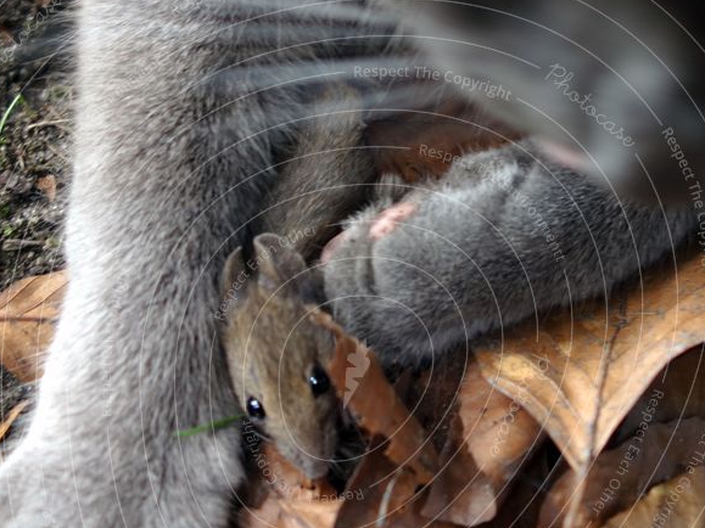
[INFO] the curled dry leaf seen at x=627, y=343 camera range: 7.0 inches
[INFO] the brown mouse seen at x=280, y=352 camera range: 6.9 inches
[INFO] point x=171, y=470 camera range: 7.1 inches
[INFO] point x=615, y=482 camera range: 6.6 inches
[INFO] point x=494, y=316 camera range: 7.2 inches
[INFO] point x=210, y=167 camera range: 7.6 inches
